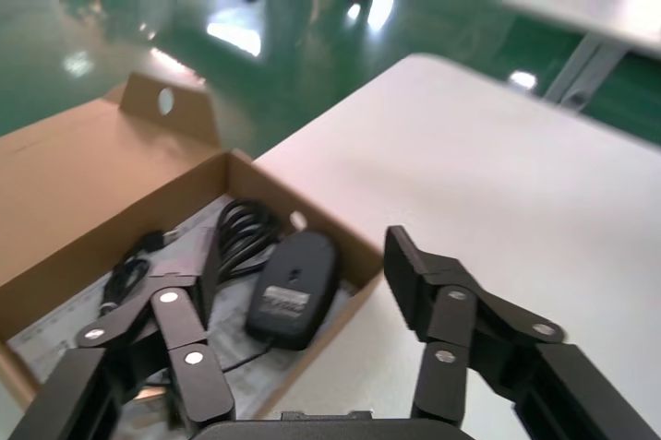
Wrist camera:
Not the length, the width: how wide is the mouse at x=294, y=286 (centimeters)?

5.8 centimeters

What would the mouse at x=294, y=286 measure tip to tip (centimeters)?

9.9 centimeters

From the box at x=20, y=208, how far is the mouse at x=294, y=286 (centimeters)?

22.4 centimeters

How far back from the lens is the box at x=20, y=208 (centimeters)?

31.5 centimeters

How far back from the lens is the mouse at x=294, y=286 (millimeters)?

302 millimeters

